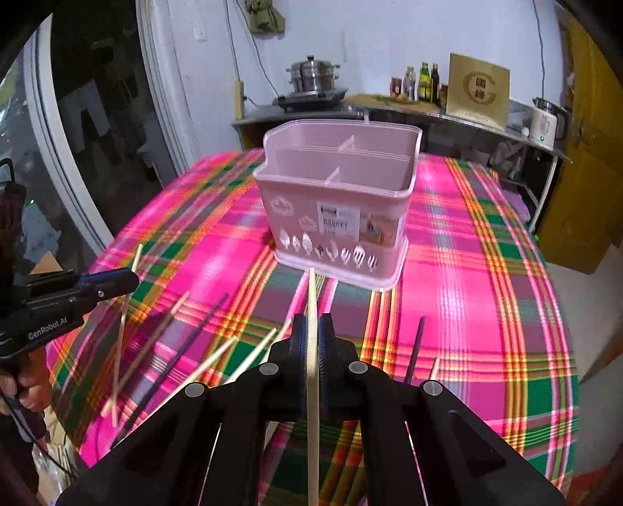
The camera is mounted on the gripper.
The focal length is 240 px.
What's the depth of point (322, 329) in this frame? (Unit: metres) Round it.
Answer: 0.10 metres
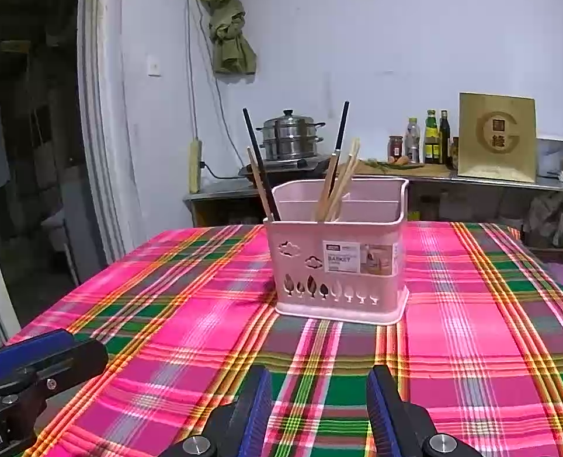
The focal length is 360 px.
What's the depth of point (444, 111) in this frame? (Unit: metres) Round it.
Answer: 1.48 metres
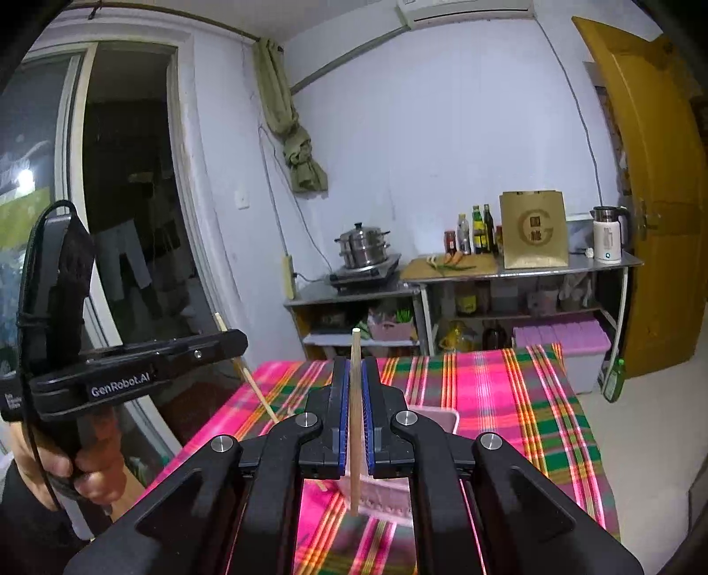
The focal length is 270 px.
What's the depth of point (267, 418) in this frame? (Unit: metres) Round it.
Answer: 0.54 metres
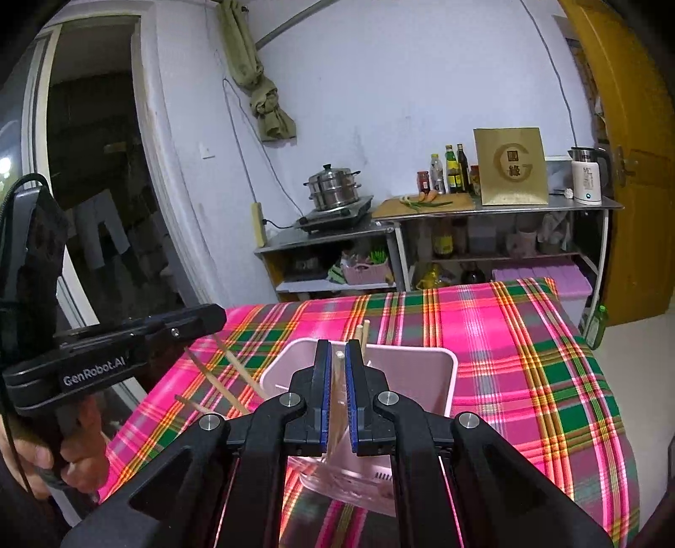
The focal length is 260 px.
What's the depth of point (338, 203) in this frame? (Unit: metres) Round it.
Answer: 1.23 metres
